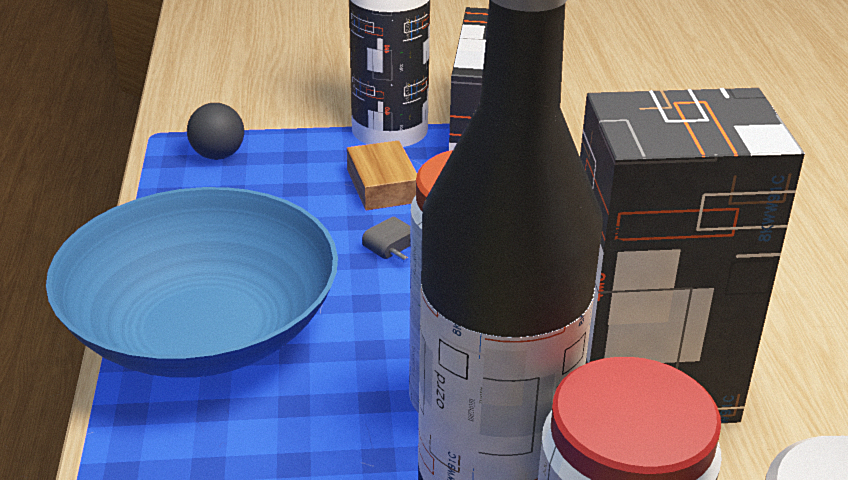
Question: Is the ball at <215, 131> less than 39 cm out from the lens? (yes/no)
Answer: no

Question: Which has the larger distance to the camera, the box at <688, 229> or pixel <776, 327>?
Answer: pixel <776, 327>

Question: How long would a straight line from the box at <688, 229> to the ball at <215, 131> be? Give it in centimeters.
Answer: 40.3 cm

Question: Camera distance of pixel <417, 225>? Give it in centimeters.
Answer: 57.5 cm

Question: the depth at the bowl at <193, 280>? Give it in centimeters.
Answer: 74.3 cm

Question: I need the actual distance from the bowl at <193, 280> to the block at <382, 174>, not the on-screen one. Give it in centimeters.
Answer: 16.0 cm

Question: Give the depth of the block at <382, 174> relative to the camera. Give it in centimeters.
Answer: 82.1 cm

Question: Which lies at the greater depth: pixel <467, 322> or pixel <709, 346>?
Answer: pixel <709, 346>

